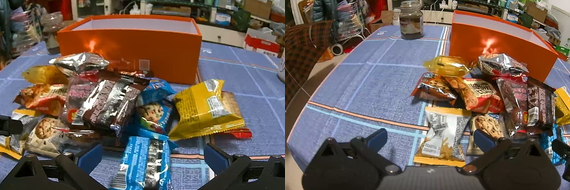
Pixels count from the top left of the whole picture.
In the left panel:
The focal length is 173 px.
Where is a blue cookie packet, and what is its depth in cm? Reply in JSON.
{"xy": [145, 166], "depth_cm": 17.1}
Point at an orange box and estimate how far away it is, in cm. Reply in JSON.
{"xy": [128, 45], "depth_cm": 30.0}
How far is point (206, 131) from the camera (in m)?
0.201
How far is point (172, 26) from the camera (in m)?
0.421
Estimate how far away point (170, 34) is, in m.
0.276
